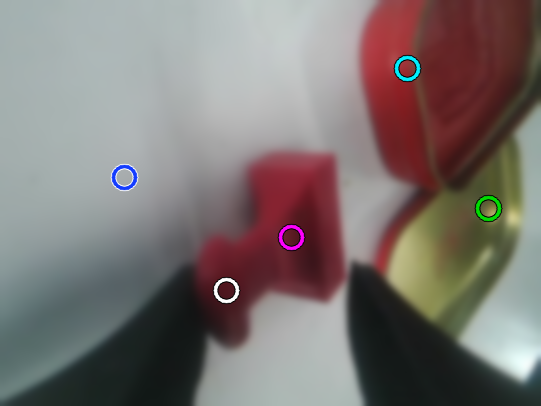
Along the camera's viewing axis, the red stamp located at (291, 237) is twelve centimetres out.
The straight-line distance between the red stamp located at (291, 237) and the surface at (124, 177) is four centimetres.
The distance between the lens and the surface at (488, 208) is twenty-six centimetres.
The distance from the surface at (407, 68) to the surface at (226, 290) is nine centimetres.
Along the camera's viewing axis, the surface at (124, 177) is eleven centimetres out.
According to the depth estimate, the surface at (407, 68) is fifteen centimetres from the camera.
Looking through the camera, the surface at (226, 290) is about ten centimetres away.
